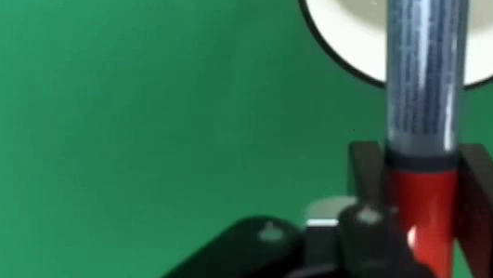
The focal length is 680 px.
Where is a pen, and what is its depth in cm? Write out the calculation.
Pixel: (428, 33)
Endpoints: (387, 28), (466, 33)
Size in the image = √((466 − 387)² + (33 − 28)²) = 79 px
True size ≈ 1.7 cm
Distance = focal length × true size / size in the image = 680 × 1.7 / 79 = 14.6 cm
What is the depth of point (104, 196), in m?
0.41
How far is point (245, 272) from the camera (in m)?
0.11
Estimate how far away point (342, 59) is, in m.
0.25
